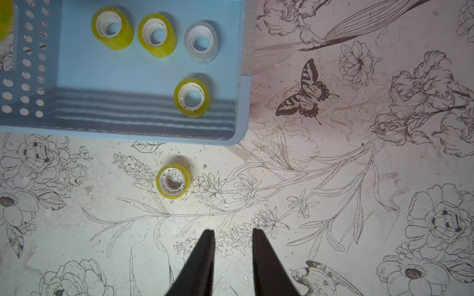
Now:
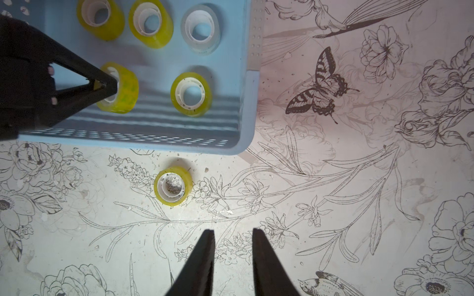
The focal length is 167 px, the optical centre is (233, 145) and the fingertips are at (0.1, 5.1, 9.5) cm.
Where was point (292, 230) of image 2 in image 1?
[283, 222]
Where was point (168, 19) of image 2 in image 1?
[173, 32]
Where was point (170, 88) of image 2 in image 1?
[174, 91]
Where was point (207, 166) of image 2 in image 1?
[205, 163]
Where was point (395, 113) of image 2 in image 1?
[370, 115]
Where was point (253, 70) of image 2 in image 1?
[247, 75]
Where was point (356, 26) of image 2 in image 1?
[334, 41]
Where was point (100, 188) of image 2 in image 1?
[104, 184]
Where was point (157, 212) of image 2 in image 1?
[158, 206]
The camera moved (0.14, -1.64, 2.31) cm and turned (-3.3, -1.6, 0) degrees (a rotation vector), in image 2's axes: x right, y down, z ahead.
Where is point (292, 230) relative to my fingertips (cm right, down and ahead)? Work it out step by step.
Match in image 1: (283, 222)
Lens distortion: small
With the camera's turn undone = (283, 222) rotated by (3.3, 1.6, 0) degrees = (287, 211)
Disparity in y = 211 - 230 = -19 px
Pixels from centre = 211 - 145 = 66 px
Depth = (focal length × move down - pixels from centre × move ahead) / disparity = (167 × (-1.64) - 66 × 2.31) / (-19) = (-273.88 - 152.46) / (-19) = -426.34 / (-19) = 22.4 cm
Right of the camera ≈ 7.9 cm
Down from the camera ≈ 10.7 cm
Offset = (right, down, depth) - fingertips = (7.9, 10.7, 22.4) - (0.1, 5.1, 9.5) = (7.8, 5.6, 12.9) cm
Would closing now pinch that exact spot? no
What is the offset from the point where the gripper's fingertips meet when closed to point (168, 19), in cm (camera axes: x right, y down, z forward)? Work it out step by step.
Match in image 1: (173, 32)
Lens distortion: small
With the camera's turn undone = (173, 32) rotated by (3.3, 1.6, 0) degrees = (176, 19)
Disparity in x = 176 - 168 = 8 px, too small to triangulate
Estimated depth ≈ 20.5 cm
Right of the camera ≈ -7.9 cm
Down from the camera ≈ -14.6 cm
Offset = (right, down, depth) - fingertips = (-7.9, -14.6, 20.5) - (0.1, 5.1, 9.5) = (-8.0, -19.7, 11.0) cm
Would closing now pinch that exact spot? no
